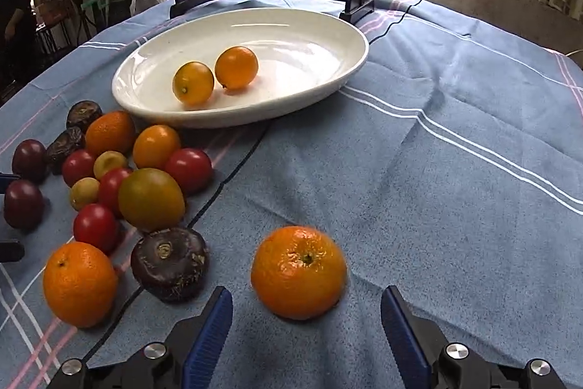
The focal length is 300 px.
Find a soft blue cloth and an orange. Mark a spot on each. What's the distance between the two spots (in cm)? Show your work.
Soft blue cloth: at (468, 174), depth ≈ 20.1 cm
Orange: at (299, 269), depth ≈ 12.4 cm
Difference in the image plane ≈ 13.3 cm
Depth difference = 20.1 - 12.4 = 7.7 cm
Total distance = √(difference in the image plane² + depth difference²) = √(13.3² + 7.7²) = 15.4 cm
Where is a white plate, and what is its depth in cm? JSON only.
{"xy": [306, 51], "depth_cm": 29.6}
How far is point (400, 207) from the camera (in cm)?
18.1
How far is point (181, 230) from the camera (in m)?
0.150
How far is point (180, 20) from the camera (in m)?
0.407
